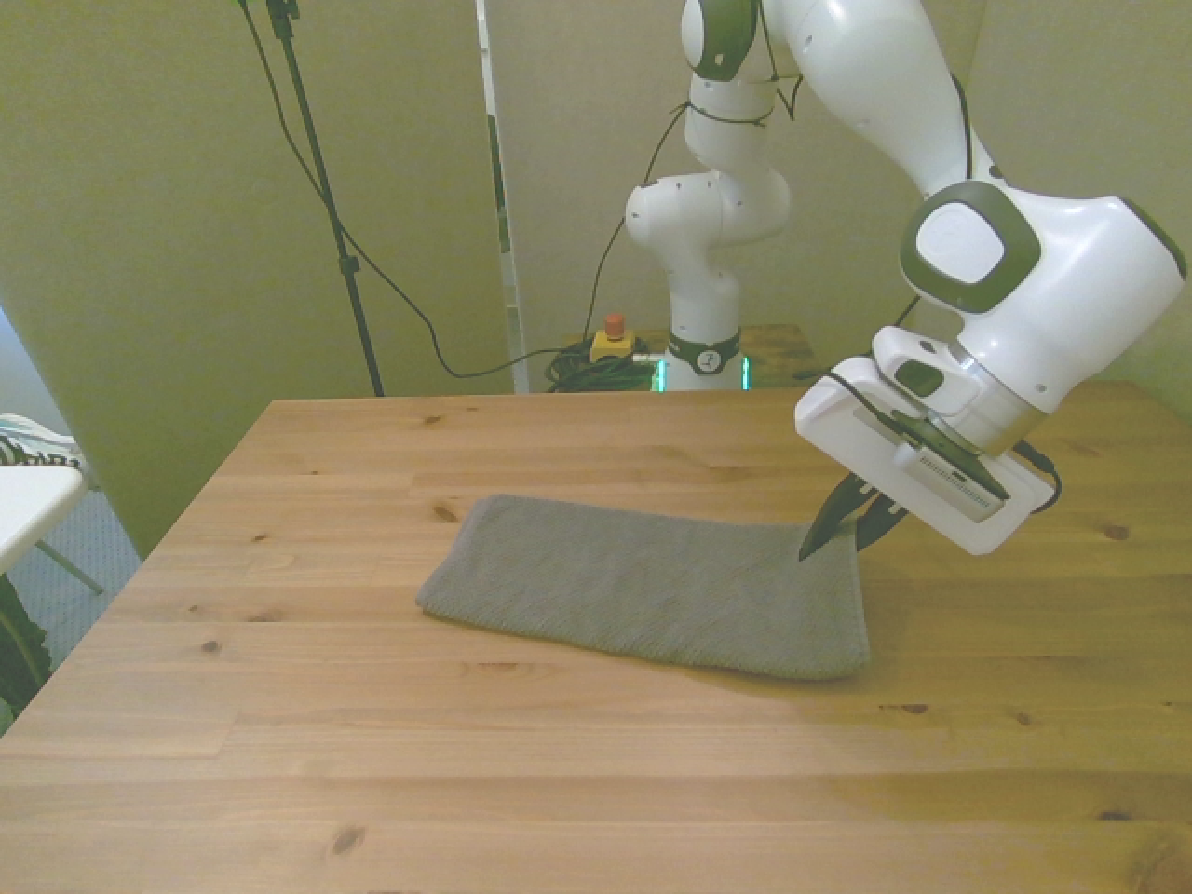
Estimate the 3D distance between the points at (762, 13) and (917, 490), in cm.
49.5
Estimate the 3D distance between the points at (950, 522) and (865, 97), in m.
0.37
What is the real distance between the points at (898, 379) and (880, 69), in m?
0.28
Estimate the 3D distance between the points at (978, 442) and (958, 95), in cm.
32.7
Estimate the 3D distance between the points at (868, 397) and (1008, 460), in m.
0.12
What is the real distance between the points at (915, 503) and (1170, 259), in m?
0.23
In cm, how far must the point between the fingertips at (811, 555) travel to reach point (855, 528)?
5.0
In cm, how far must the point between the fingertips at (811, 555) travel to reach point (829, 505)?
5.7
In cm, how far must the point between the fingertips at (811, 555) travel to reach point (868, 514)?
6.5
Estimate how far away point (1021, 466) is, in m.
0.57
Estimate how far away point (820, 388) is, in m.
0.57
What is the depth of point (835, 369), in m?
0.57
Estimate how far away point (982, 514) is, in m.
0.58
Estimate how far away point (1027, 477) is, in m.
0.56
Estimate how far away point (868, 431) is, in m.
0.57
